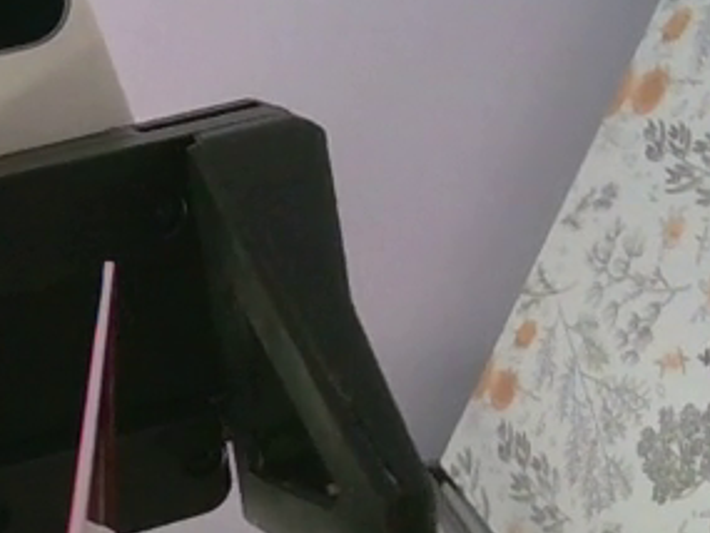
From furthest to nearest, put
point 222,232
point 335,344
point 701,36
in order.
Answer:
point 701,36 > point 222,232 > point 335,344

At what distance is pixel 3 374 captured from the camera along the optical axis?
17.1 cm

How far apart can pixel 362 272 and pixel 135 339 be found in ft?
2.020

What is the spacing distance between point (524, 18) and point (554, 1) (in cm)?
2.1

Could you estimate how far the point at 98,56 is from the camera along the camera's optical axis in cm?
17.6

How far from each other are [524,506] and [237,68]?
33.1 centimetres

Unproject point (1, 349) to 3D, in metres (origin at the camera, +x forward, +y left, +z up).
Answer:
(0.169, 0.058, -0.013)

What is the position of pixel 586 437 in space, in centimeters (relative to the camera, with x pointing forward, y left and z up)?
(66.4, -13.0, -10.1)

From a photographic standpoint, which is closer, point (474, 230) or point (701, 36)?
point (701, 36)

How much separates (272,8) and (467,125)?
0.158 m

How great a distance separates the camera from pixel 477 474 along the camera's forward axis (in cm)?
75.5

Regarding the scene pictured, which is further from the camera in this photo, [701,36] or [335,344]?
[701,36]

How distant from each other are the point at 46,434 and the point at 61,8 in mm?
70

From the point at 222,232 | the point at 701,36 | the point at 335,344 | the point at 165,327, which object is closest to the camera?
the point at 335,344

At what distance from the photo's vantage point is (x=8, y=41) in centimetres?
16.2

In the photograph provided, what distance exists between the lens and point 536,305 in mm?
755

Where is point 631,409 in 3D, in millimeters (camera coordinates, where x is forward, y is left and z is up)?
(637, -147, -81)

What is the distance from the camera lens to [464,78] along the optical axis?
763 millimetres

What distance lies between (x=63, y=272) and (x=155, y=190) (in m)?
0.020

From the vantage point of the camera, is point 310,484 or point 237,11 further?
point 237,11

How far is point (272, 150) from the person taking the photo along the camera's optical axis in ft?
0.539

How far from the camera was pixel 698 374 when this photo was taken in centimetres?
60.1

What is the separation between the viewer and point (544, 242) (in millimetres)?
826
